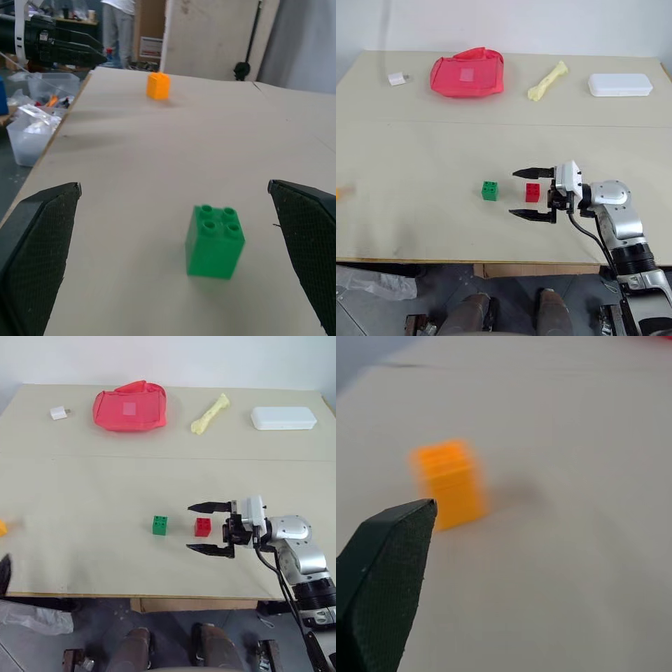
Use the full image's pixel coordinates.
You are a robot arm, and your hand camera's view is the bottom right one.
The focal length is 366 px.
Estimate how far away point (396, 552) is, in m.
0.073
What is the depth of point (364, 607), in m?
0.061
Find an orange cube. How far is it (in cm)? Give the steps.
Location: (450, 484)
Opposite edges: (438, 444), (464, 523)
Span in pixels = √((464 - 438)² + (523 - 444)²) = 83 px
Actual span ≈ 4.6 cm
Depth = focal length × actual span / span in pixels = 366 × 4.6 / 83 = 20.3 cm
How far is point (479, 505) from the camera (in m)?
0.203
